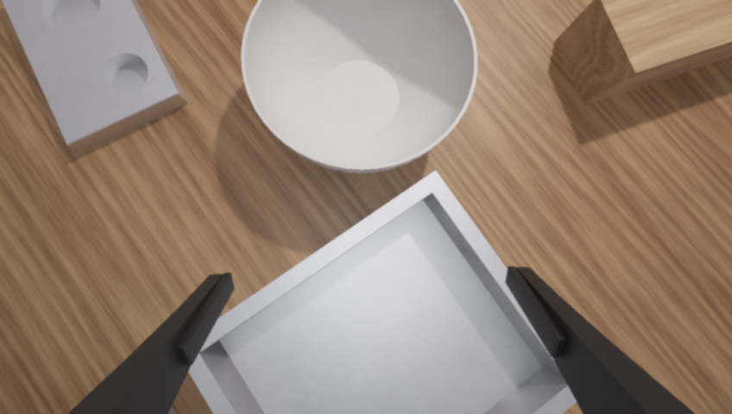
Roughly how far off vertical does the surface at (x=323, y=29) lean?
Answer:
~47 degrees
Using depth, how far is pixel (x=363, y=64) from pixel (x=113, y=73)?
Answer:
~0.142 meters
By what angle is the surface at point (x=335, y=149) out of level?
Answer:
~41 degrees
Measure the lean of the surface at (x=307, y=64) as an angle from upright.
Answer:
~52 degrees
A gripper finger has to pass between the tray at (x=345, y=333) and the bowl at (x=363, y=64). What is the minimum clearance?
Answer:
~0.010 meters
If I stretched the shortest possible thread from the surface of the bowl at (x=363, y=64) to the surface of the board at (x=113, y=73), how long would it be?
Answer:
~0.051 meters
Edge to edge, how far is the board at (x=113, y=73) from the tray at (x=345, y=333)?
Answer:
~0.115 meters
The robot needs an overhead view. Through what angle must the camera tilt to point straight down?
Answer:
~8 degrees
